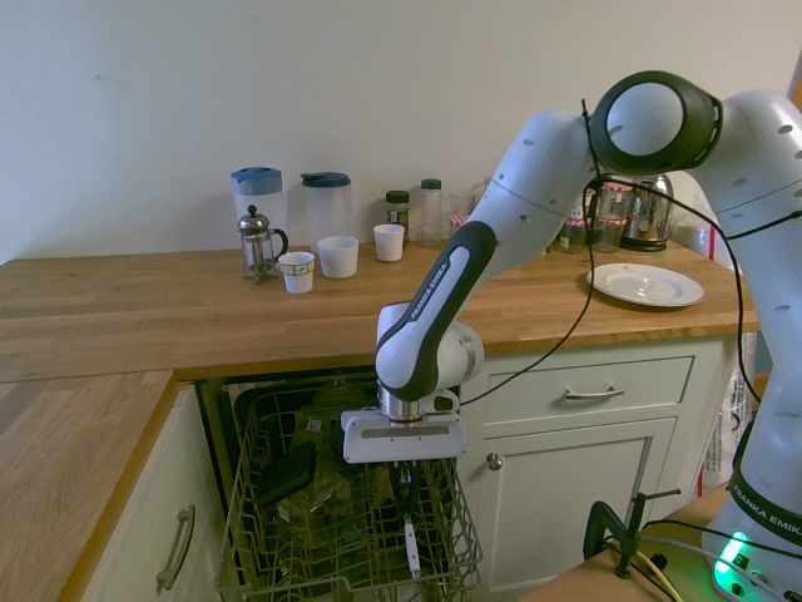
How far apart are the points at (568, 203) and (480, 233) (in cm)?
11.7
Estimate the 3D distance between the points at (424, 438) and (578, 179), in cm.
45.5
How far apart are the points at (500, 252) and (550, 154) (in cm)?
13.0
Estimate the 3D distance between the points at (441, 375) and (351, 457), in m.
0.237
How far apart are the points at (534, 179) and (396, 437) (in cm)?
44.8
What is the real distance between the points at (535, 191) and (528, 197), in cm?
1.1
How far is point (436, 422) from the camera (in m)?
0.808
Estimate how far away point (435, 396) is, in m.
0.796
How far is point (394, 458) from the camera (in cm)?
80.8
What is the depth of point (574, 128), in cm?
60.0
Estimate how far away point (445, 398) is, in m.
0.801
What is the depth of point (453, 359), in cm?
69.3
